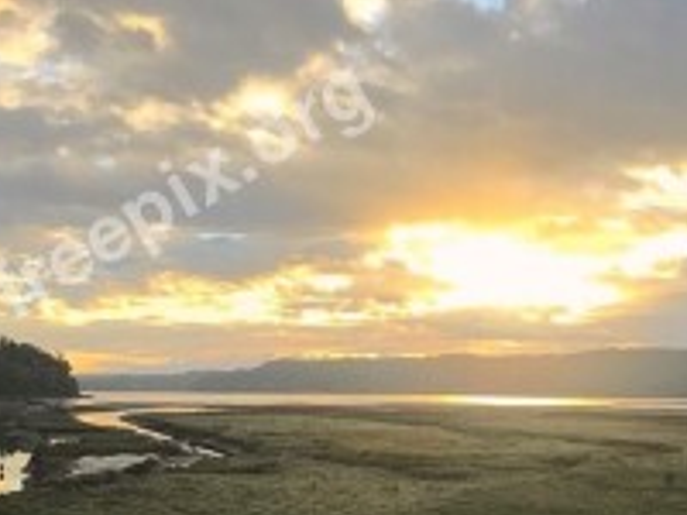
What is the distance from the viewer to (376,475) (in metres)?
68.4

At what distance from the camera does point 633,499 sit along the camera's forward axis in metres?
53.2

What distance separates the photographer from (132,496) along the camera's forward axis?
54486 millimetres

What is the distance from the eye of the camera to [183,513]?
160ft

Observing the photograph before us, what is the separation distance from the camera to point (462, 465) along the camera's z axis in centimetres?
7473

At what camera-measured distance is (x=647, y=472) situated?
66480mm
